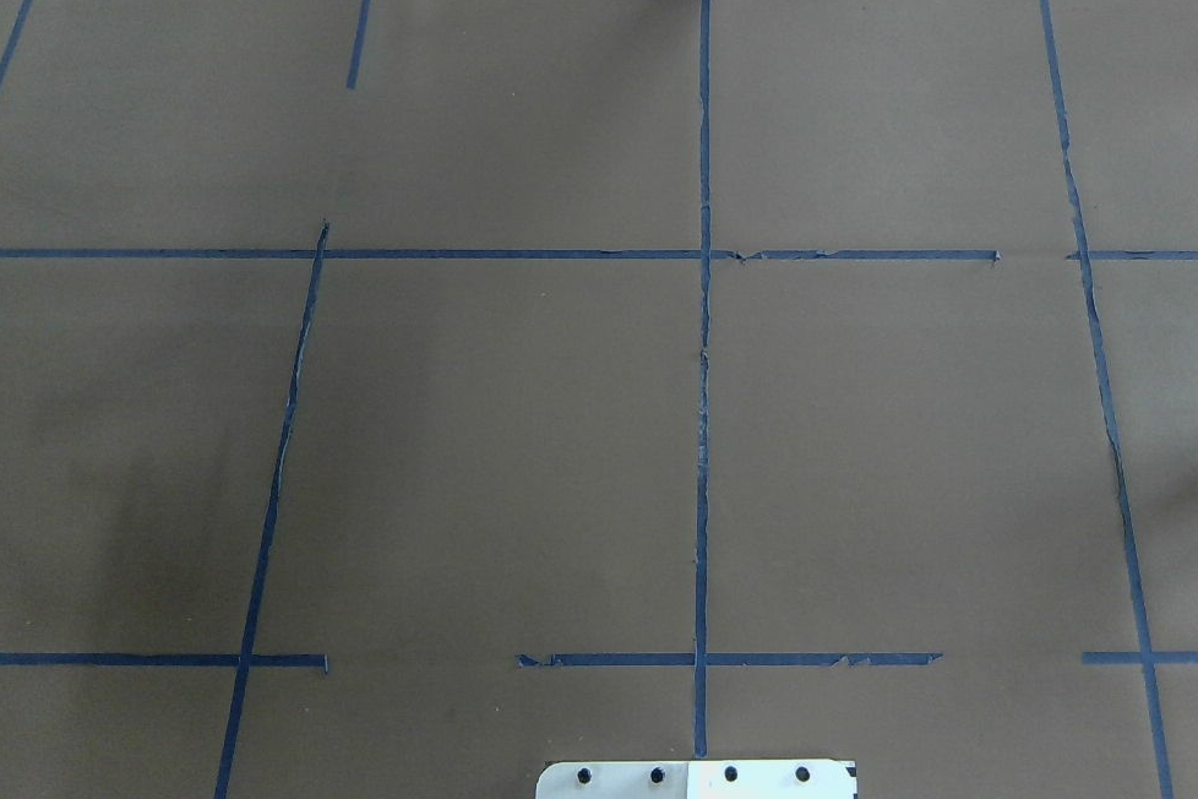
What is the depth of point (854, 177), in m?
0.931
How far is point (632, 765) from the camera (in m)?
0.710
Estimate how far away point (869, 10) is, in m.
1.013
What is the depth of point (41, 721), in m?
0.733
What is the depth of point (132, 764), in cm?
71.8
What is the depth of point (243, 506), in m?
0.799
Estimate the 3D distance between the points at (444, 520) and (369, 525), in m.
0.069
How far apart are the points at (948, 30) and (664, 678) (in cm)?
78.4
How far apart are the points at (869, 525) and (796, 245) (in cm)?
29.9
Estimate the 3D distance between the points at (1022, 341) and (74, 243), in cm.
99.4
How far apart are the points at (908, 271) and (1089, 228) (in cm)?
20.3
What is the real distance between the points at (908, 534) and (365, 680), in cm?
50.4
